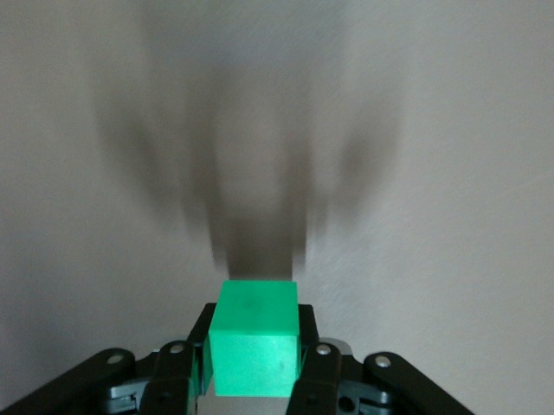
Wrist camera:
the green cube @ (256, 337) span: 4.6 cm
